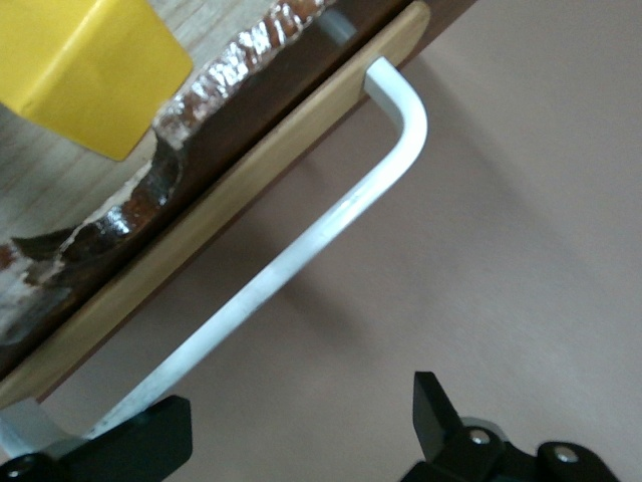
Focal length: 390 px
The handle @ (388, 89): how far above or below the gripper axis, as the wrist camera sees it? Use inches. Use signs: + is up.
5

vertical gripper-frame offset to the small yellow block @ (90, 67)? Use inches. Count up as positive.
5

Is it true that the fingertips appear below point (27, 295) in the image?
Yep.

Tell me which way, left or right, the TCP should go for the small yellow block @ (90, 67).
left

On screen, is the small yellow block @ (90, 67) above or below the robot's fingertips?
Above.

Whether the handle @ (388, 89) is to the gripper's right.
Yep.

